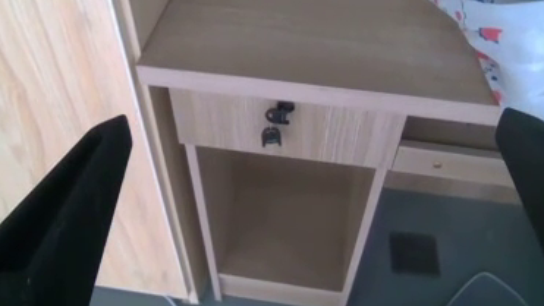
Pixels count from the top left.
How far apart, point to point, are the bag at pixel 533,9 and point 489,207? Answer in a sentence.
I'd say 79.2 centimetres.
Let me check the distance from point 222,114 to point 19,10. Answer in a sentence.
My estimate is 23.0 centimetres.
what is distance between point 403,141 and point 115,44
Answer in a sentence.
I'd say 33.9 centimetres.
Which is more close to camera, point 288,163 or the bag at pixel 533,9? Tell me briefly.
Closer: the bag at pixel 533,9
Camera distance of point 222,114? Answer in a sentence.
I'd estimate 55.5 centimetres.
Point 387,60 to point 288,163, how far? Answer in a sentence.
The distance is about 55.1 centimetres.
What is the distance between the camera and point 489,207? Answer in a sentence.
It's 111.3 centimetres away.
